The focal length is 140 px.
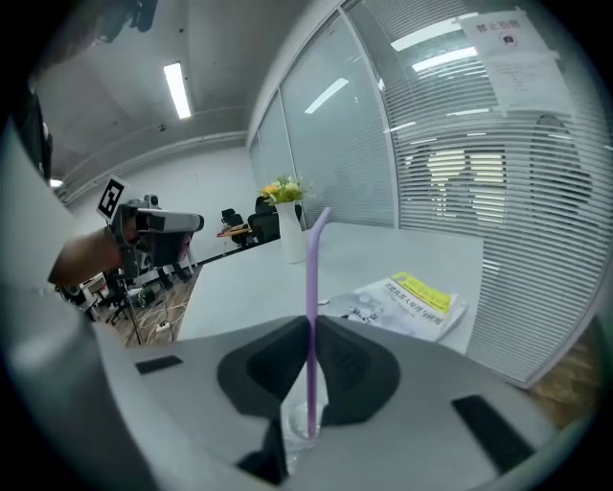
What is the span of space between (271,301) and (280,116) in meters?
1.99

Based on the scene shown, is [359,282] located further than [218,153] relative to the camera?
No

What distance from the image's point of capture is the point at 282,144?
5.143 ft

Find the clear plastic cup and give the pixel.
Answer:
(300,422)

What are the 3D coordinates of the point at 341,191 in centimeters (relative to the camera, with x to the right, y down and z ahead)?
(24.0, -39.4, 103.8)

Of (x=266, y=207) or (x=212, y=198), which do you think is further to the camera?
(x=212, y=198)

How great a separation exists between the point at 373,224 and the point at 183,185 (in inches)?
164.17

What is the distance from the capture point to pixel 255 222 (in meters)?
1.25

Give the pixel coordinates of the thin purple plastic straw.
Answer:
(312, 258)

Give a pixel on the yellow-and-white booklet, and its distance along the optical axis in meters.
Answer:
(406, 306), 0.241 meters

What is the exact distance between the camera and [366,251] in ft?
1.77

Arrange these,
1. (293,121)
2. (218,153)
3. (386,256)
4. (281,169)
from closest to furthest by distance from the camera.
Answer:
(386,256), (293,121), (281,169), (218,153)

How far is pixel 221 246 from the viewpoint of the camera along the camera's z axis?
3402mm

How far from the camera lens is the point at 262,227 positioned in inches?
51.62

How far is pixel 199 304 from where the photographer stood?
1.255ft

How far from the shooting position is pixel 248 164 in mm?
3243

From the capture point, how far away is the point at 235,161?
3.11 m

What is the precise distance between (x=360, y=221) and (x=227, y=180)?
352.5 cm

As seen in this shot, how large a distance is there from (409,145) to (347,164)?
438 mm

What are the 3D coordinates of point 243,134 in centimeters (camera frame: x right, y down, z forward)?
(-153.4, -254.4, 273.4)
